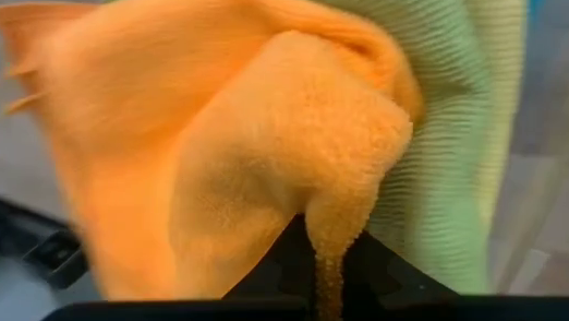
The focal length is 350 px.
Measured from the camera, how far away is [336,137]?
91 mm

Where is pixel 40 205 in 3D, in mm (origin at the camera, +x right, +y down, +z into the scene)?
(-272, 51, 394)

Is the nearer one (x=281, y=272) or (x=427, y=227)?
(x=281, y=272)

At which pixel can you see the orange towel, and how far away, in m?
(333,254), 0.081 m

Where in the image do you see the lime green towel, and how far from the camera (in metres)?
[464, 110], 0.112 metres

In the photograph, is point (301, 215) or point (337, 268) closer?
point (337, 268)

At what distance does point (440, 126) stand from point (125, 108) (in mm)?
118

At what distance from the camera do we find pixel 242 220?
0.377ft

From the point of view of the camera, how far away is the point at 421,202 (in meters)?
0.117

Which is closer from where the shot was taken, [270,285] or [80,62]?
[270,285]

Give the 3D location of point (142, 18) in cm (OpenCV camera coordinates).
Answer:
(-5.1, -5.1, 12.7)

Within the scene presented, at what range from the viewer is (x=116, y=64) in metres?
0.134

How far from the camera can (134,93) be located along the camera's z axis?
14.0 centimetres

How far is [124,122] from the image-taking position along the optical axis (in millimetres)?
146

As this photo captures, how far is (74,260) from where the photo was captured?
33.2 centimetres

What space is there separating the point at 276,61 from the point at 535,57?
0.121 m

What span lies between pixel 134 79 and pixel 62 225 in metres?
0.313

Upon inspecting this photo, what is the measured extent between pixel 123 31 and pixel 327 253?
106 millimetres

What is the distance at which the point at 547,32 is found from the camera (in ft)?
0.472
